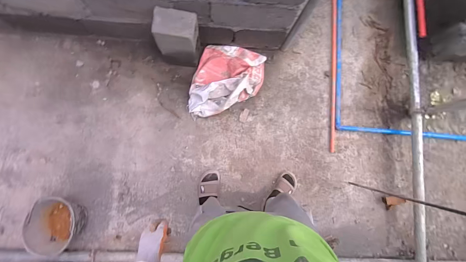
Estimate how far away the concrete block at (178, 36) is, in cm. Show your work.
Edges: (175, 9), (175, 63)
Real size ≈ 28.2 cm
Size in pixels = 63 - 9 = 54 px
Focal length ≈ 240 px
Distance from the camera = focal length · real size / size in pixels = 240 · 28.2 / 54 = 125.3 cm
